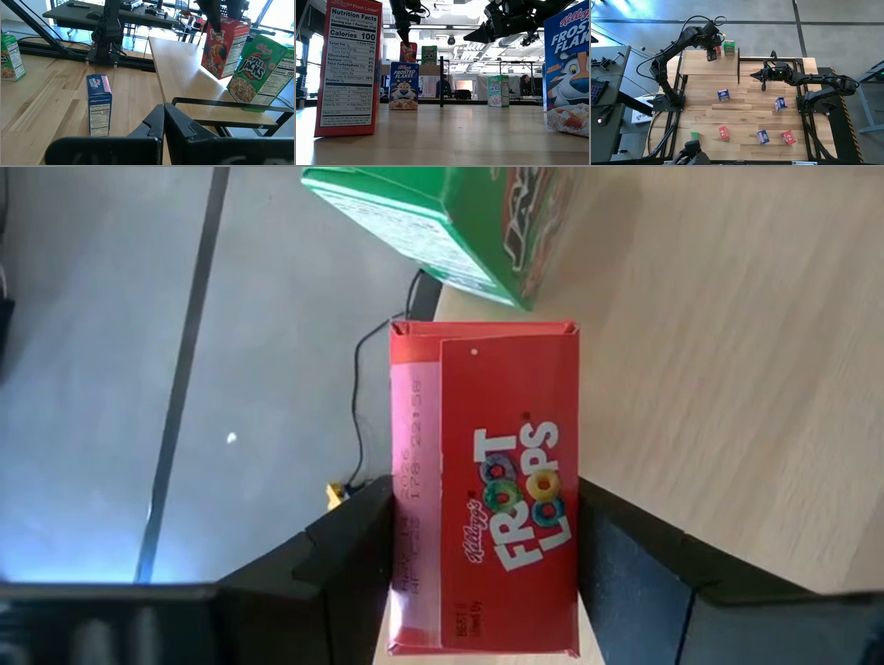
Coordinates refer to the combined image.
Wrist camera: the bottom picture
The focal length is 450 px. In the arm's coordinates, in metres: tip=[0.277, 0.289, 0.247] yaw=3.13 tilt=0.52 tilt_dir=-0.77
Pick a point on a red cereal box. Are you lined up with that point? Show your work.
Red cereal box: at (484, 485)
Going straight down, the gripper lands at: (485, 498)
Error right in the picture ≈ 0.006 m
Error up in the picture ≈ 0.007 m
Picture right, in the arm's axes = (cos(yaw), sin(yaw)) = (cos(3.13), sin(3.13)) = (-1.000, 0.012)
Picture up, in the arm's axes = (-sin(yaw), cos(yaw)) = (-0.012, -1.000)
Move = error right × picture right + error up × picture up = 0.006 × (-1.000, 0.012) + 0.007 × (-0.012, -1.000) = (-0.006, -0.007) m
Goal = tip + move = (0.277, 0.289) + (-0.006, -0.007) = (0.271, 0.282) m
Distance to move = √((-0.006)² + (-0.007)²) = 0.009 m
Lined up (within 0.02 m)? 0.009 < 0.02, so yes
